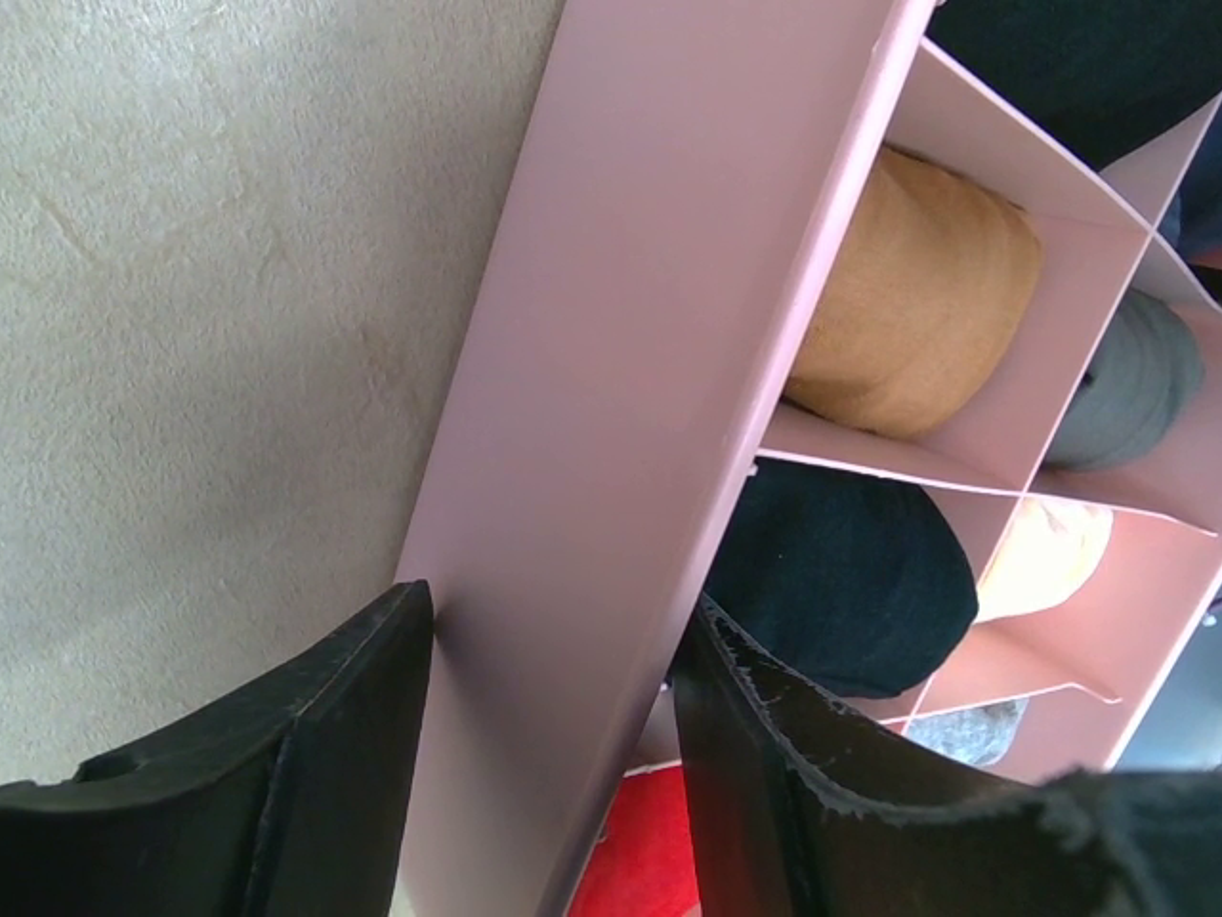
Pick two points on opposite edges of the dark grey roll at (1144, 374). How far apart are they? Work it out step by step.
Physical size ~ 4.6 cm
Endpoints: (1098, 468), (1174, 316)
Apparent size = sqrt((1174 - 1098)**2 + (468 - 316)**2) = 170 px
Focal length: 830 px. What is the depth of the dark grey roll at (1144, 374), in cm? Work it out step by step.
Depth = focal length * physical size / apparent size = 830 * 4.6 / 170 = 22.5 cm
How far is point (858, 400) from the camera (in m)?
0.177
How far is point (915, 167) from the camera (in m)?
0.159
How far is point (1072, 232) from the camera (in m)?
0.178
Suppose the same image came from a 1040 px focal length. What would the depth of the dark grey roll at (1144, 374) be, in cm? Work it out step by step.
Depth = focal length * physical size / apparent size = 1040 * 4.6 / 170 = 28.1 cm
